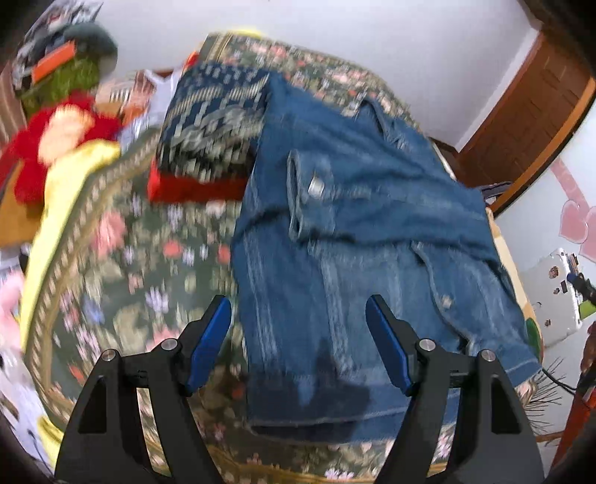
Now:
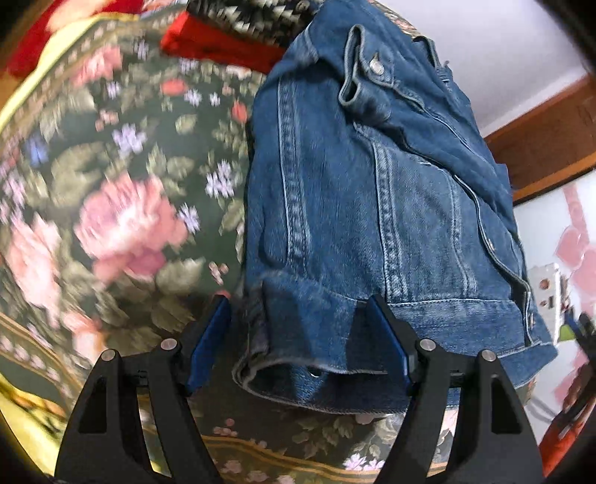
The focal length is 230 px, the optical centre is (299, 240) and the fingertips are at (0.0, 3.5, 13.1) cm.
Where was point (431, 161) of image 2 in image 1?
[382, 245]
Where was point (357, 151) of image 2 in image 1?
[310, 270]
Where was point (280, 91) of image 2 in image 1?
[246, 242]
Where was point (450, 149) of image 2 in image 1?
[404, 220]
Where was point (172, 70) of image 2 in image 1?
[166, 230]
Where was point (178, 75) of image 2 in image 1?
[172, 235]
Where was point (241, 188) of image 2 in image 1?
[237, 317]
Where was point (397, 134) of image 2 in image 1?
[346, 238]
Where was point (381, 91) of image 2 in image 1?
[325, 208]
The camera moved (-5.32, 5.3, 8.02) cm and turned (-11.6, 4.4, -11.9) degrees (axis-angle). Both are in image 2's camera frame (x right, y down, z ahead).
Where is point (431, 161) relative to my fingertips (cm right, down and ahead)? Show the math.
Match in image 1: (382, 245)
Lens distortion: too large to triangulate
Depth by eye ≈ 20.2 cm
Right of the camera ≈ 14.0 cm
Down from the camera ≈ -8.3 cm
Offset = (right, down, depth) − fingertips = (14.0, -8.3, 20.2) − (0.0, 3.5, 13.1) = (14.0, -11.8, 7.1) cm
Between the fingers? no
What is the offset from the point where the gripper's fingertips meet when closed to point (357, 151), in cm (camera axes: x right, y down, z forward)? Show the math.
Match in image 1: (310, 270)
Lens distortion: too large to triangulate
Depth by eye ≈ 15.0 cm
Right of the camera ≈ 4.2 cm
Down from the camera ≈ -6.3 cm
Offset = (right, down, depth) − fingertips = (4.2, -6.3, 15.0) − (0.0, 3.5, 13.1) = (4.2, -9.8, 1.9) cm
Between the fingers? no
